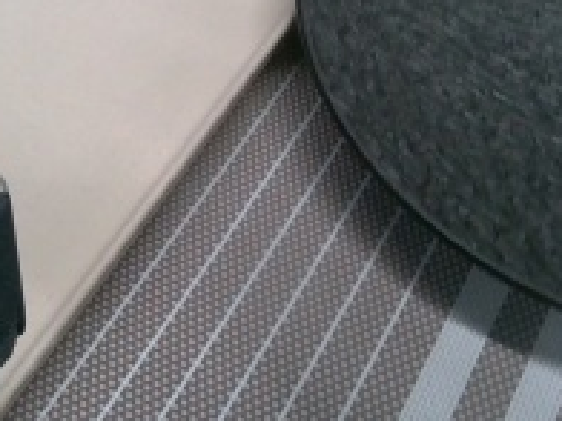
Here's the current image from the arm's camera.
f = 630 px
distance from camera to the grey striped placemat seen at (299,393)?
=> 16.4 cm
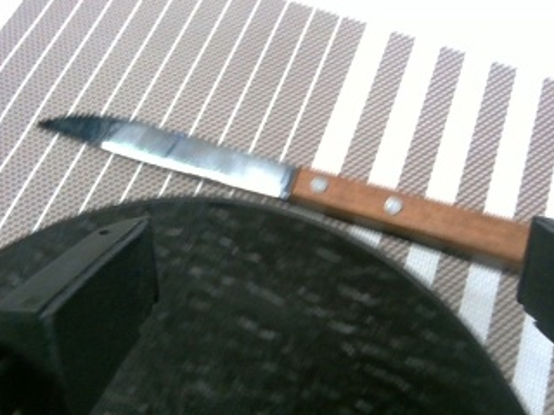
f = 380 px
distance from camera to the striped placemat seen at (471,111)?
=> 15.0 cm
